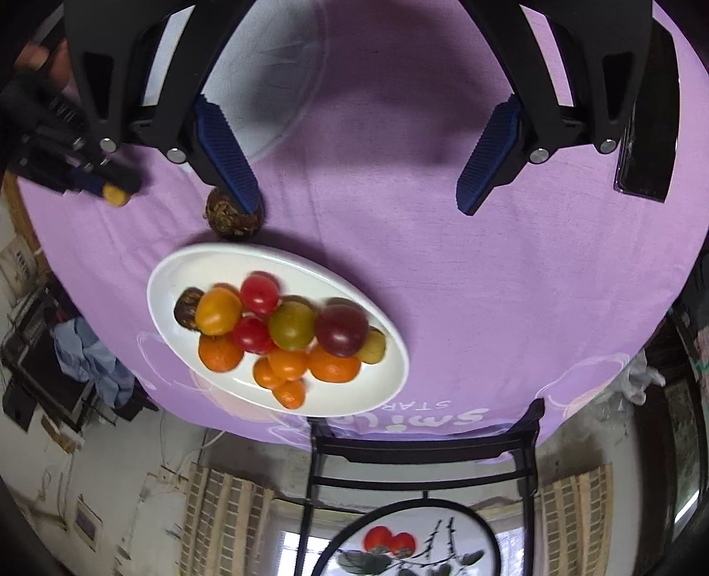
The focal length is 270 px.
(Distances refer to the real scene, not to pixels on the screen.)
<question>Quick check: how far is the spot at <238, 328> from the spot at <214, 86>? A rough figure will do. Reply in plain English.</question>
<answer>Roughly 17 cm in a straight line.</answer>
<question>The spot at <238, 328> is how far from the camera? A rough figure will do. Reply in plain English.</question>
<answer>Its depth is about 20 cm.</answer>
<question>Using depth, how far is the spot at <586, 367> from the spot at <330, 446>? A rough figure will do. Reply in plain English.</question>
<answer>Approximately 38 cm.</answer>
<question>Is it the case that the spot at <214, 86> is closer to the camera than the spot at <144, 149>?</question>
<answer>Yep</answer>
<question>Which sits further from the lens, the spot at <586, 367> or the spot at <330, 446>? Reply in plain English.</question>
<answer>The spot at <330, 446> is farther.</answer>
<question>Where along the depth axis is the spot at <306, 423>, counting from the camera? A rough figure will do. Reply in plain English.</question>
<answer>I'd say 41 cm.</answer>
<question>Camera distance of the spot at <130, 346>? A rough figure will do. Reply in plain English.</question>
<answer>That's 32 cm.</answer>
